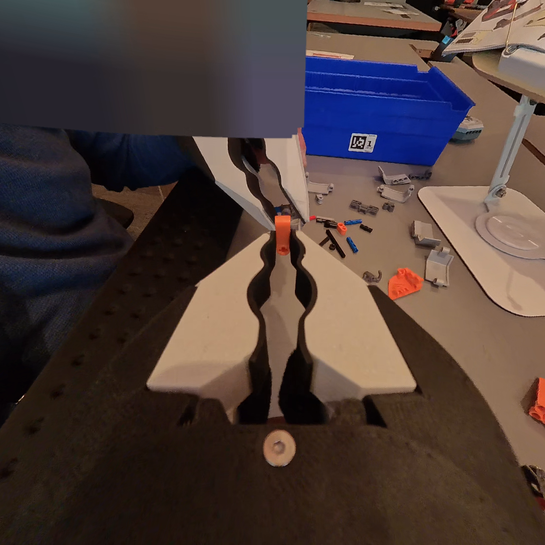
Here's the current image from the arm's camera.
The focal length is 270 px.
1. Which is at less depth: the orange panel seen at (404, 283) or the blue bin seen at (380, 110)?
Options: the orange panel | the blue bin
the orange panel
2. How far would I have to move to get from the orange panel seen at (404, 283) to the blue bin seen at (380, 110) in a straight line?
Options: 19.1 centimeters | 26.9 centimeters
26.9 centimeters
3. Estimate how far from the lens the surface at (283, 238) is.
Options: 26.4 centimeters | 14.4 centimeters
14.4 centimeters
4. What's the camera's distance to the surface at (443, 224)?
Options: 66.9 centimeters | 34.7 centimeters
34.7 centimeters
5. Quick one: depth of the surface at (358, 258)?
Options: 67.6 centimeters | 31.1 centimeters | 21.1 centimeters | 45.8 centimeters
31.1 centimeters
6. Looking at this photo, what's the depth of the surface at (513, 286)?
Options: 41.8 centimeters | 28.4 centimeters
28.4 centimeters
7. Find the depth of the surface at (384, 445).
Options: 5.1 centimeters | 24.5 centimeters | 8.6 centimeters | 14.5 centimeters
5.1 centimeters
